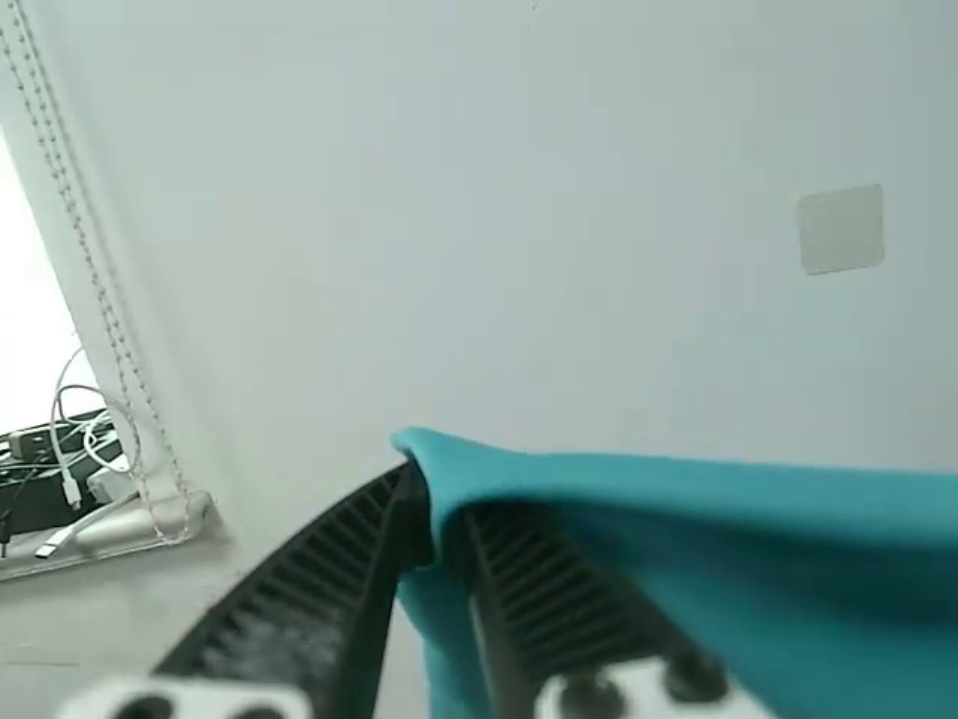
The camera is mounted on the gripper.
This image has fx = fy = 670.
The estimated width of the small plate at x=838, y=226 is six centimetres.
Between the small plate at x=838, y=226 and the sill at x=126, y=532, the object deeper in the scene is the sill.
